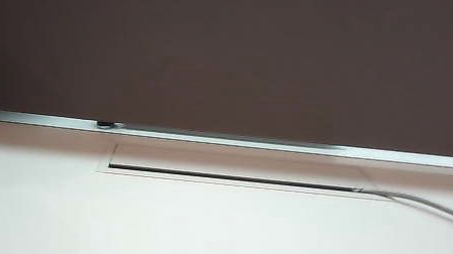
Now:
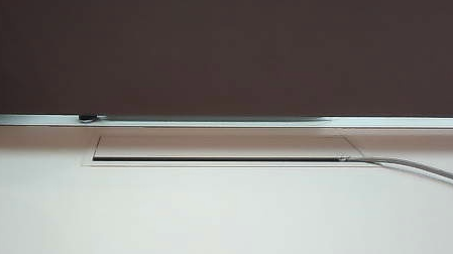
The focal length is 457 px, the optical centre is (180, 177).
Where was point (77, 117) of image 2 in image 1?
[94, 122]
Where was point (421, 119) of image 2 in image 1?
[435, 157]
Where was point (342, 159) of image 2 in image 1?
[355, 190]
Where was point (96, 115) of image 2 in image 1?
[113, 122]
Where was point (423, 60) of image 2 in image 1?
[443, 99]
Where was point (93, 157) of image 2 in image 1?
[109, 164]
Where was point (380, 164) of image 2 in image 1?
[393, 199]
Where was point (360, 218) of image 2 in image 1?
[370, 251]
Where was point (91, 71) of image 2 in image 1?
[114, 78]
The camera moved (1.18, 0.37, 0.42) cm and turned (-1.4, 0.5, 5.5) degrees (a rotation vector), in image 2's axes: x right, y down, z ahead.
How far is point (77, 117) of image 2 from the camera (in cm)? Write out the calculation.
Same point in image 1: (94, 122)
Lens distortion: small
Corrected for the turn = (94, 122) rotated by (1.4, -0.5, -5.5) degrees = (84, 119)
Shift in x = 84 − 77 = 7 px, too small to triangulate
Depth ≈ 73.9 cm
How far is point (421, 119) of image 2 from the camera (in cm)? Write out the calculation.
Same point in image 1: (435, 157)
Lens distortion: small
Corrected for the turn = (435, 157) rotated by (1.4, -0.5, -5.5) degrees = (427, 122)
Shift in x = 427 − 421 = 6 px, too small to triangulate
Depth ≈ 75.6 cm
